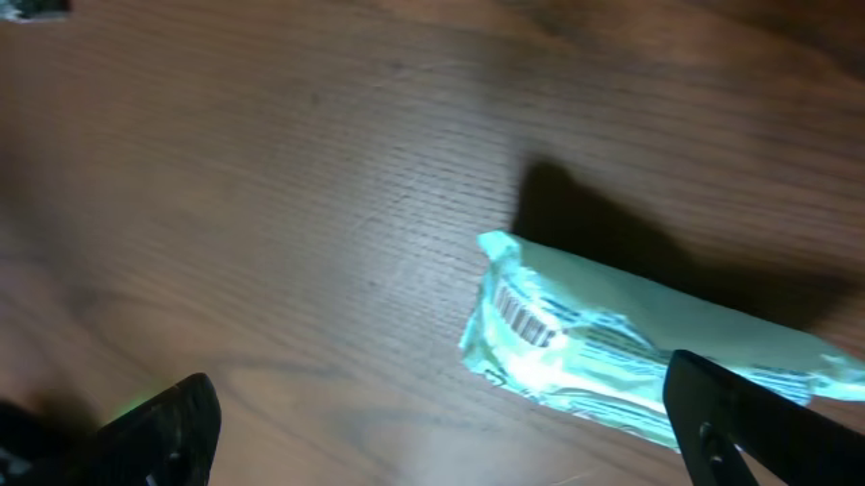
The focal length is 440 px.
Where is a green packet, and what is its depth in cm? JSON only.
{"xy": [577, 328], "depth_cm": 13.9}
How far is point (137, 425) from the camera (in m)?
0.072
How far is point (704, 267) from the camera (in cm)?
15.8
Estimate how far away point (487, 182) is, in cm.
17.0
